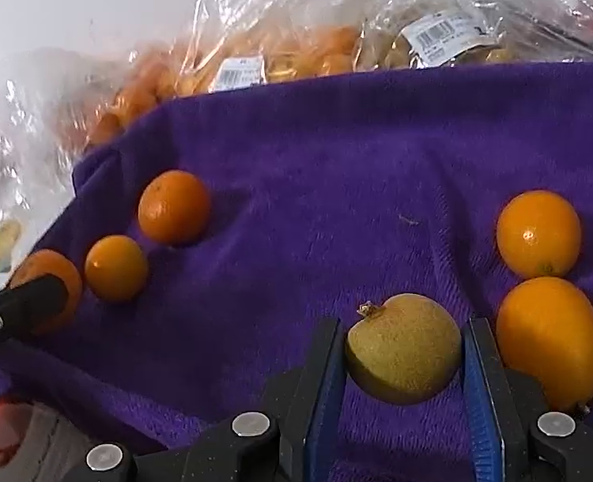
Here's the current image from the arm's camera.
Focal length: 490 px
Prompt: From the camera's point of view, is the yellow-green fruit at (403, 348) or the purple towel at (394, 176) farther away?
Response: The purple towel

